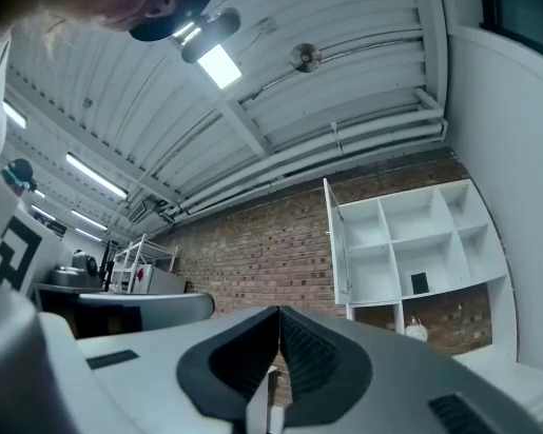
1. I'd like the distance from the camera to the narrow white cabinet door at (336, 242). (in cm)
The depth is 70.5cm.
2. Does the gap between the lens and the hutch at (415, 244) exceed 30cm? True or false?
True
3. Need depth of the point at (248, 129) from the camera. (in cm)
Close to 144.7cm.
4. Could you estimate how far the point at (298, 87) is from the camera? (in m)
1.234m, roughly.
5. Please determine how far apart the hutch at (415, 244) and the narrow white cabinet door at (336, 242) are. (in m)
I'd say 0.585m.
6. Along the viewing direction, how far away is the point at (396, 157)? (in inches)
Looks like 50.7in.
